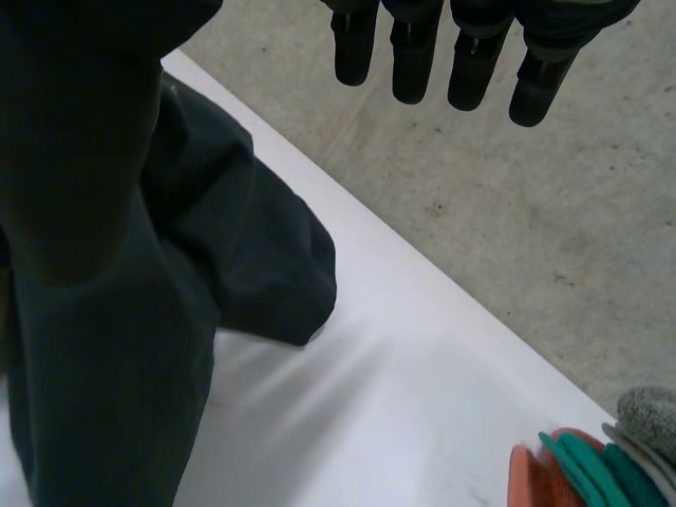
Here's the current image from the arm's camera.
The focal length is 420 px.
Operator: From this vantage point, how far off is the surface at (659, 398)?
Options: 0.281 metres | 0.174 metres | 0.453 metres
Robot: 0.281 metres
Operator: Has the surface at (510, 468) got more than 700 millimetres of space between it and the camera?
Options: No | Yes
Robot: No
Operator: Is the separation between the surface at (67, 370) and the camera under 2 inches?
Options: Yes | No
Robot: No
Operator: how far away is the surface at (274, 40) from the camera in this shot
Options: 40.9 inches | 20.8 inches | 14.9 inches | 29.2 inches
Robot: 29.2 inches
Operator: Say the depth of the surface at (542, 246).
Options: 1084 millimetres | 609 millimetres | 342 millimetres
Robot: 609 millimetres
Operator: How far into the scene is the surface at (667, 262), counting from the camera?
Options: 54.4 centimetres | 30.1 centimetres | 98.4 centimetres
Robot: 54.4 centimetres
